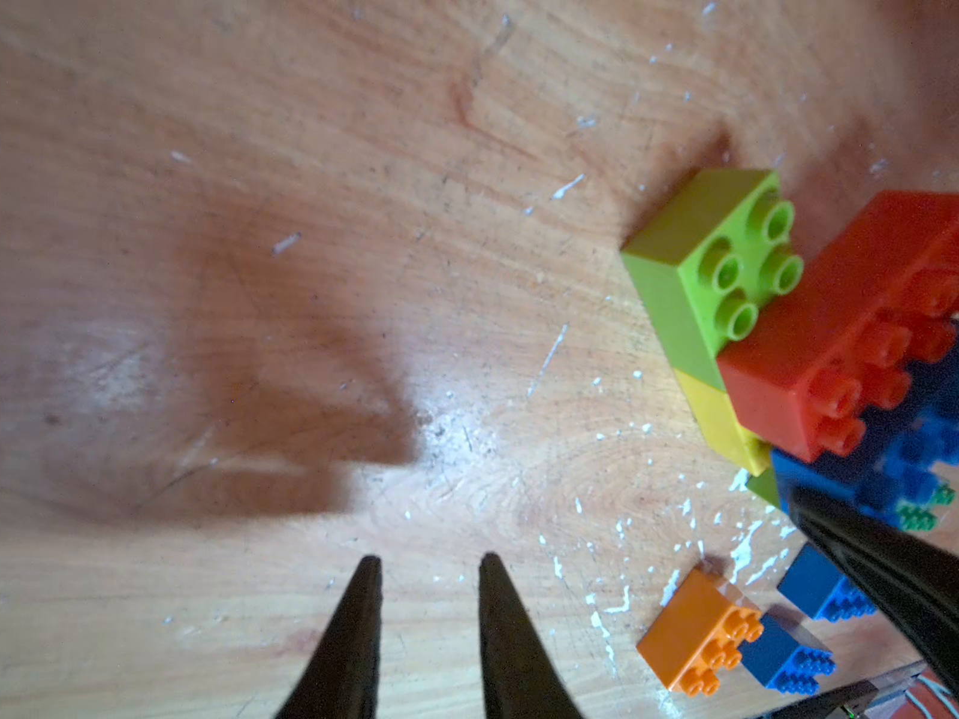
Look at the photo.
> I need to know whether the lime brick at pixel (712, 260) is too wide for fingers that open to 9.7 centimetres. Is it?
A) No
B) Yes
A) No
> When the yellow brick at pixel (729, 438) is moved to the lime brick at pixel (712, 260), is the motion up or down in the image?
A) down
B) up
B) up
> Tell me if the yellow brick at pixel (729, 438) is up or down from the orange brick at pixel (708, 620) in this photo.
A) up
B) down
A) up
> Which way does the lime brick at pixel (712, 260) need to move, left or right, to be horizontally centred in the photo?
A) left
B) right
A) left
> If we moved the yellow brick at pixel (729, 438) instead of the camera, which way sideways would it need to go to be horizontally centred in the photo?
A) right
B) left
B) left
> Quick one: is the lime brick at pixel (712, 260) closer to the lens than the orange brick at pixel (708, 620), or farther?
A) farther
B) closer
B) closer
